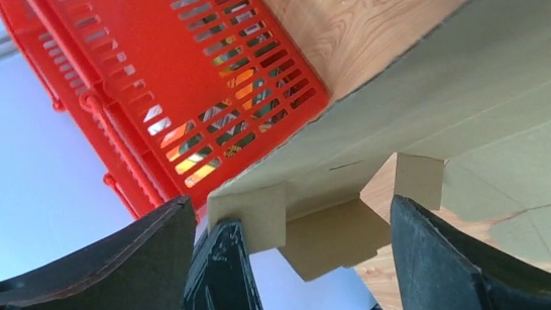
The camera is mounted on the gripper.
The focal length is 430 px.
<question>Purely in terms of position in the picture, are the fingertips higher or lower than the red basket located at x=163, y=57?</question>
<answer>Lower.</answer>
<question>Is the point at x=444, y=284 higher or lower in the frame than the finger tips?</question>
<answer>Lower.</answer>
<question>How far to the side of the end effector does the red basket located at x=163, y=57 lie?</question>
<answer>Left: 5.0 inches.</answer>
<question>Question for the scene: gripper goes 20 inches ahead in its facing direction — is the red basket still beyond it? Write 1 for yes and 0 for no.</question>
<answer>0</answer>
